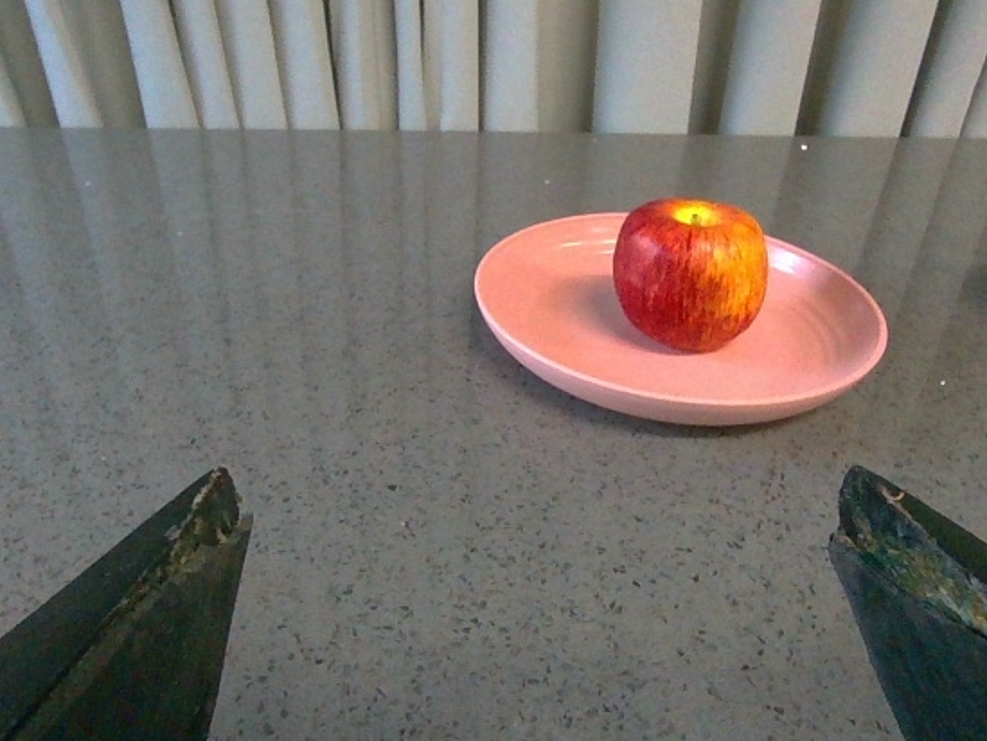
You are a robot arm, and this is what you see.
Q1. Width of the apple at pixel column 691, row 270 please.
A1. 68 mm

